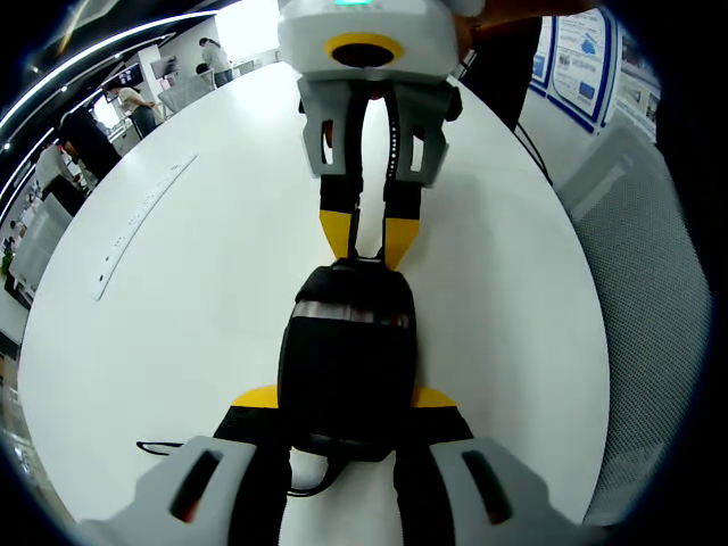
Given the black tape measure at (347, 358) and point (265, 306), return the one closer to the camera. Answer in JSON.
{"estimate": "black tape measure at (347, 358)"}

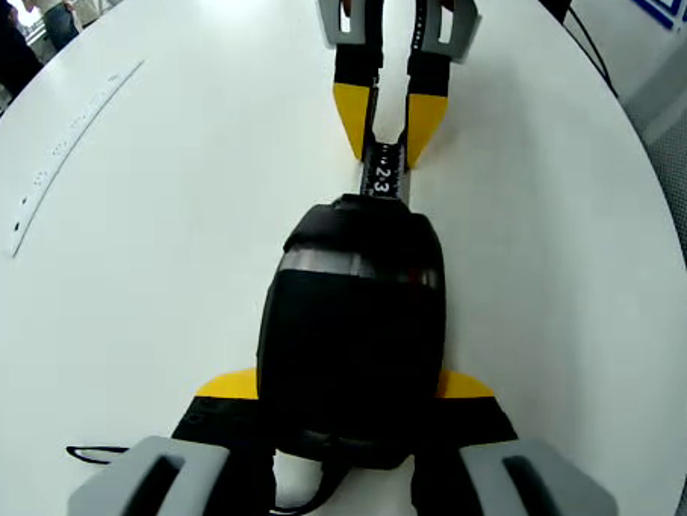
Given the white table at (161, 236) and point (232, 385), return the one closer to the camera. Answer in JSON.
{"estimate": "point (232, 385)"}

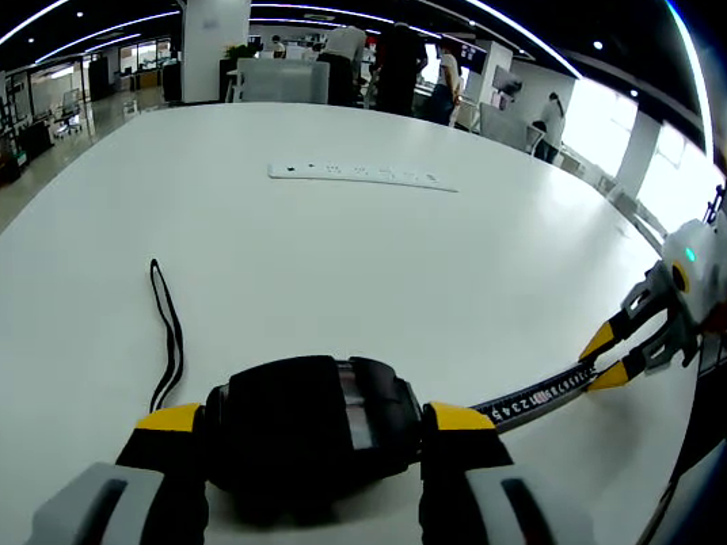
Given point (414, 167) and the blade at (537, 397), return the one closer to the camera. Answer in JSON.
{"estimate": "blade at (537, 397)"}

